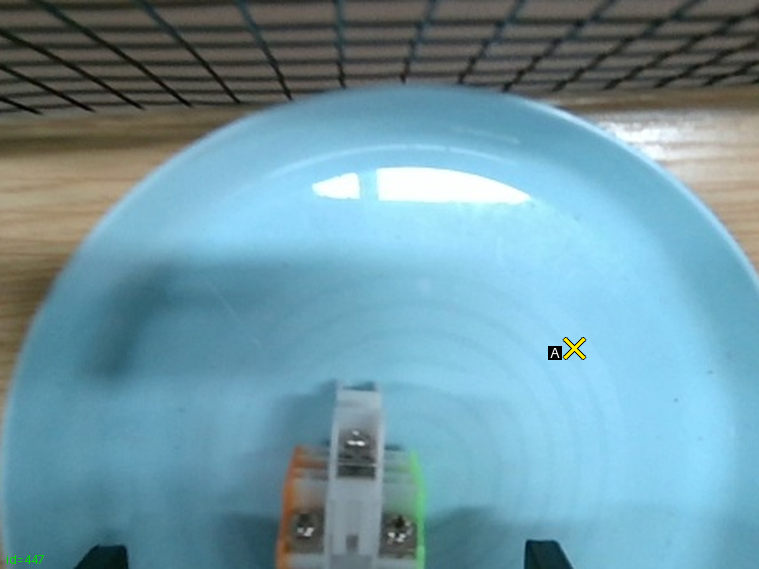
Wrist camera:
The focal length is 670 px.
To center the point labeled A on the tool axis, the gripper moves 6.1 centimetres to the right and 5.1 centimetres up.
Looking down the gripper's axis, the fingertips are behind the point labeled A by 0.7 centimetres.
